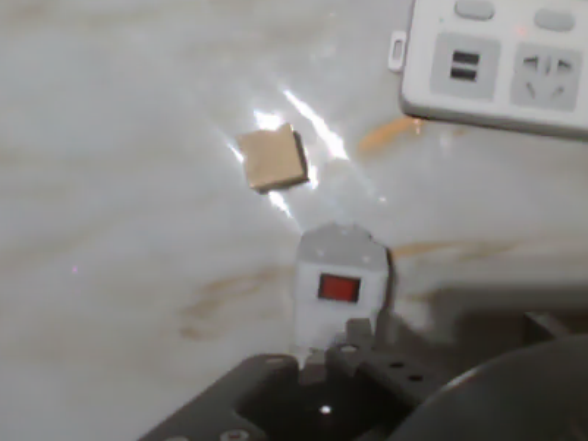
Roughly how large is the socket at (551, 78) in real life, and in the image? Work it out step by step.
Real span: about 3.2 cm
Edges: (515, 73), (578, 82)
Span in the image = sqrt((578 - 515)^2 + (82 - 73)^2) = 64 px
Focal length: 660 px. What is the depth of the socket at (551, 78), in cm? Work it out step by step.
Depth = focal length * real span / span in the image = 660 * 3.2 / 64 = 33.0 cm
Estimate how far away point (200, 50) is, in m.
0.385
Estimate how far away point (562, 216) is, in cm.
37.2
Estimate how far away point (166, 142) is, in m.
0.382
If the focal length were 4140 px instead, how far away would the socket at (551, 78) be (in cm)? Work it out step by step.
Depth = focal length * real span / span in the image = 4140 * 3.2 / 64 = 207.0 cm
